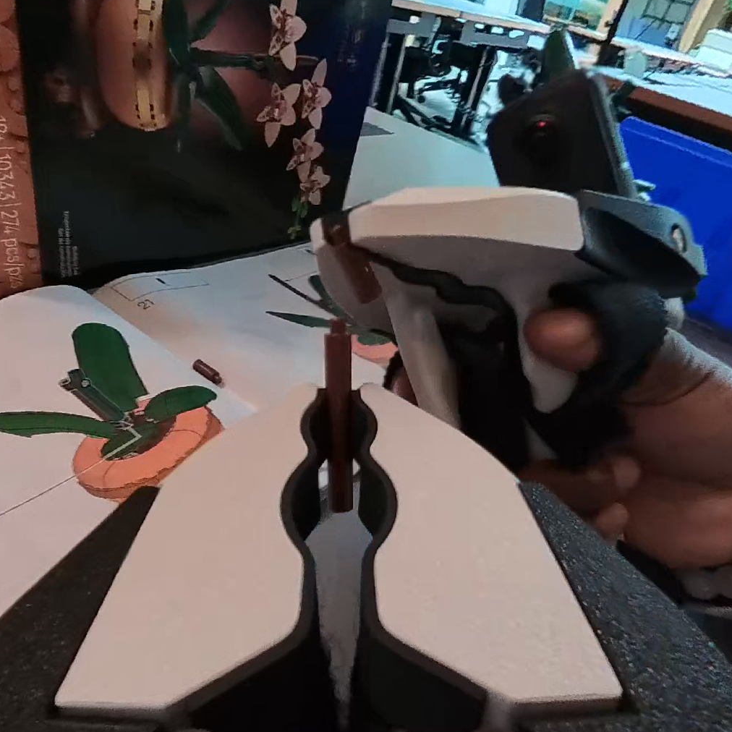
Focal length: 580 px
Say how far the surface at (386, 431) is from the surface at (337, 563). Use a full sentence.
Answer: Going straight from the surface at (386, 431) to the surface at (337, 563) covers 4.3 in.
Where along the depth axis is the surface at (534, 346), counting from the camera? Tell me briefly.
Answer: The camera depth at the surface at (534, 346) is 5.6 in.
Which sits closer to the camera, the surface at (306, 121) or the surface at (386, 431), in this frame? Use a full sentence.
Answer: Between the surface at (306, 121) and the surface at (386, 431), the one more in the foreground is the surface at (386, 431).
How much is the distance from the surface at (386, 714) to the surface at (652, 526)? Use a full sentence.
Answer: distance from the surface at (386, 714) to the surface at (652, 526) is roughly 5.6 in
